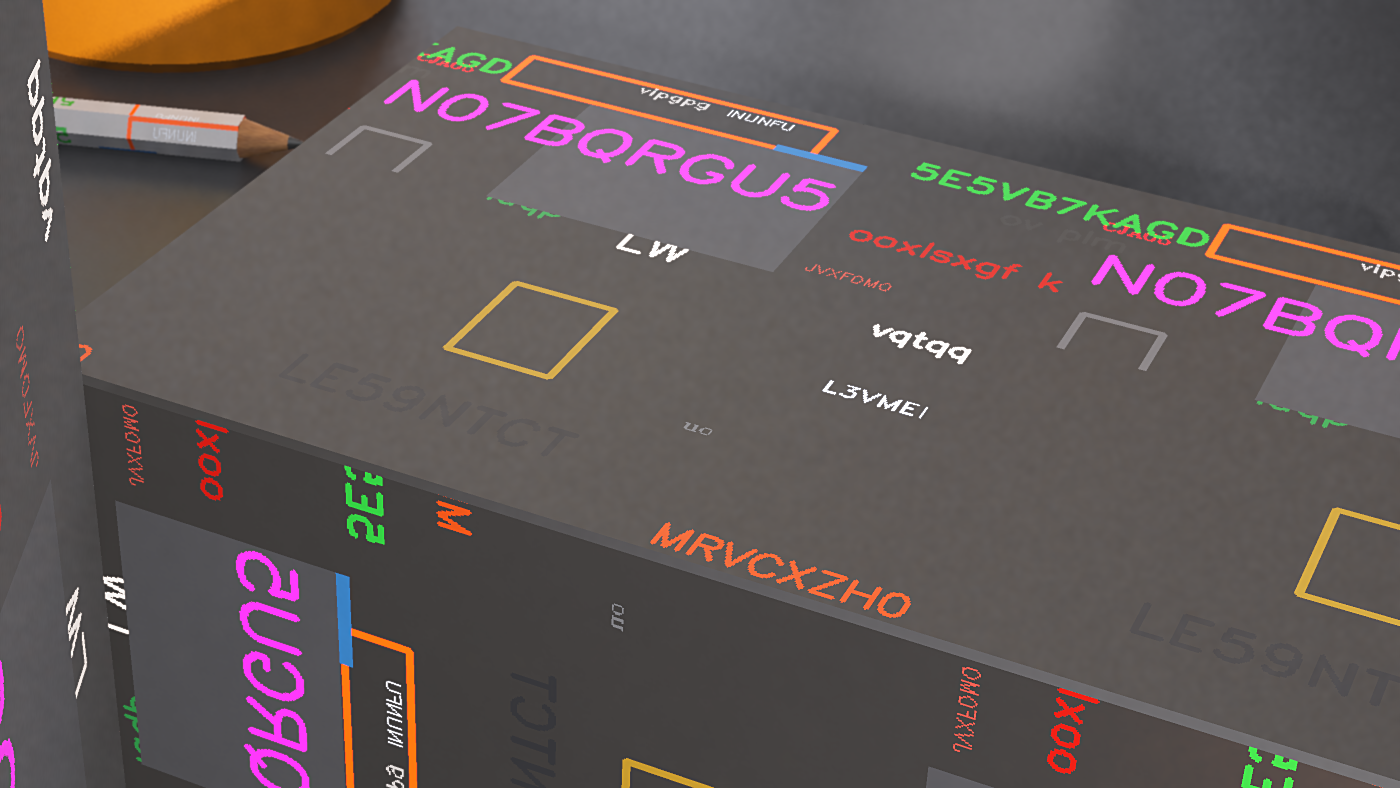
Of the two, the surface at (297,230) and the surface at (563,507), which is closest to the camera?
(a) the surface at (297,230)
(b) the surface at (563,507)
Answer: b
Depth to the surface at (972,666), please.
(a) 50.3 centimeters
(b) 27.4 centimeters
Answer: b
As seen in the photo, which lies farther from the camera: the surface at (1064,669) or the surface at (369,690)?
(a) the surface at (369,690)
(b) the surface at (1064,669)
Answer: a
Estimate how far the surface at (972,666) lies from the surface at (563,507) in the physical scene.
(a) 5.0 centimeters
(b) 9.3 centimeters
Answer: a
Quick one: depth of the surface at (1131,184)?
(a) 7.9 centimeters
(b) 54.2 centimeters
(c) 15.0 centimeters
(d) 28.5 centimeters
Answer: b
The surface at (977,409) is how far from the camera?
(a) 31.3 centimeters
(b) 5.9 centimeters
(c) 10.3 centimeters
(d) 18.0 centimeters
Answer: a
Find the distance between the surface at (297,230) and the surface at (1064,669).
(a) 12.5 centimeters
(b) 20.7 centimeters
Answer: a
